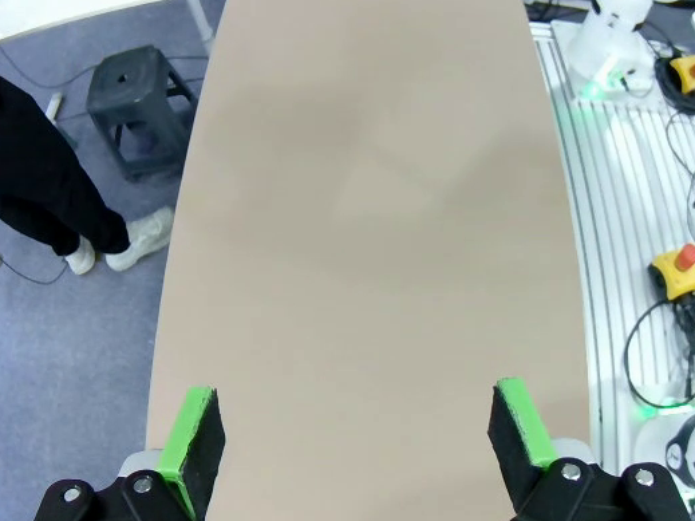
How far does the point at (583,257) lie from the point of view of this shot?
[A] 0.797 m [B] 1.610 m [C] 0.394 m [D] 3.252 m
A
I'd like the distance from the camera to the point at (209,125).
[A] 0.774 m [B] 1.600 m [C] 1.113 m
A
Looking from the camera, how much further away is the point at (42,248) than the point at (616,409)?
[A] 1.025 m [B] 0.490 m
A
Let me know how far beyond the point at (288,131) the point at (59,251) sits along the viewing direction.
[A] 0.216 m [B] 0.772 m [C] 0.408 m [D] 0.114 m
B
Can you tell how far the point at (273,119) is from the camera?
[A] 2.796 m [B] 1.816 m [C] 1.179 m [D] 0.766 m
D
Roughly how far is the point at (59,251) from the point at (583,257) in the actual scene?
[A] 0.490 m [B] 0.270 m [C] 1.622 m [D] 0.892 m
C
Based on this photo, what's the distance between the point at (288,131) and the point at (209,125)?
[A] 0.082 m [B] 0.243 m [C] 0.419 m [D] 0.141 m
D
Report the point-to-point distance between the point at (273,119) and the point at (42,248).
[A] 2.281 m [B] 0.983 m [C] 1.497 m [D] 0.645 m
C
